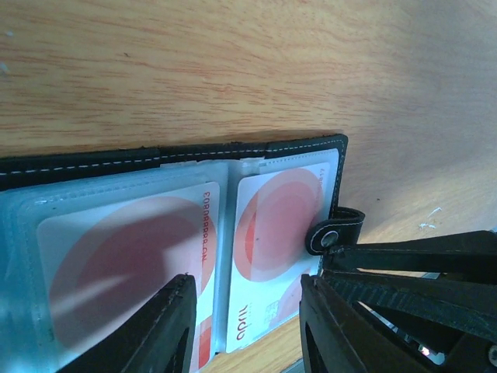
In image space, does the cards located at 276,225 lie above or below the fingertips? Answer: Above.
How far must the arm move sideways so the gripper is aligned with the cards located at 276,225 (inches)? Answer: 0.5 inches to the right.
